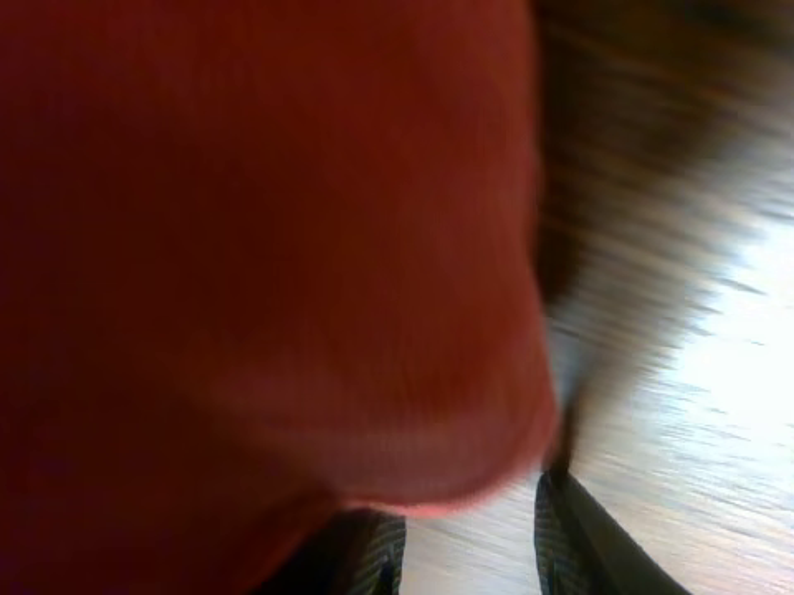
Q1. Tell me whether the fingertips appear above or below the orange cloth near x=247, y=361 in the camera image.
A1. Below

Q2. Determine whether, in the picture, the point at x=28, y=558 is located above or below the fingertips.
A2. Below

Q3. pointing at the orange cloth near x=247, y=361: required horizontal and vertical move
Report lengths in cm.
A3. Left: 3.0cm, up: 3.3cm

